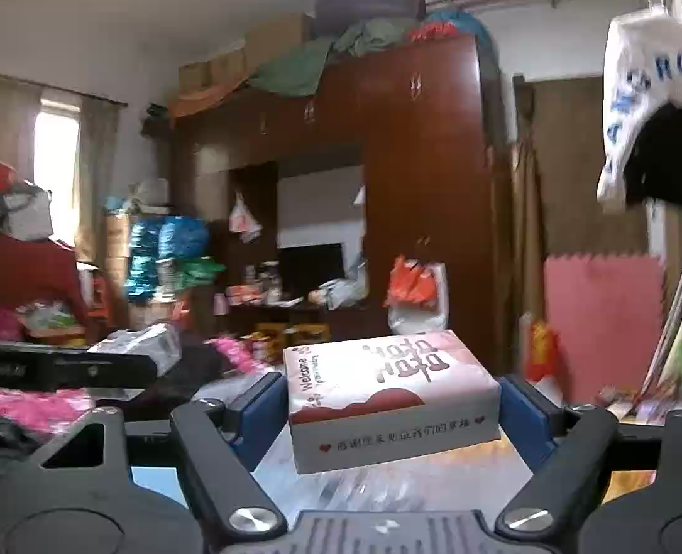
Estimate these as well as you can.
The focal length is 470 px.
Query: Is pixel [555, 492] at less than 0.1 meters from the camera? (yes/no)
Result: yes
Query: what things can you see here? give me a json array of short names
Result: ["small printed box", "gripper", "wardrobe", "window", "curtains", "dark screen", "plastic bags", "cardboard boxes", "pink mat"]
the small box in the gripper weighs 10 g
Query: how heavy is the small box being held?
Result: the small box weighs 10 g.
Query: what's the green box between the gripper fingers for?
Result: it's not green, it's pink and white
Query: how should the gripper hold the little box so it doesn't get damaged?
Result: grip it gently by the sides
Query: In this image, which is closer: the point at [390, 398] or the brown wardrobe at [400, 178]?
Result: the point at [390, 398]
